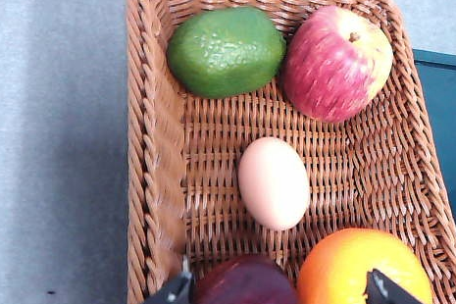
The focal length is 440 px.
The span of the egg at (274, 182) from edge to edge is 4.2 cm.
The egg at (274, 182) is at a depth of 26.9 cm.
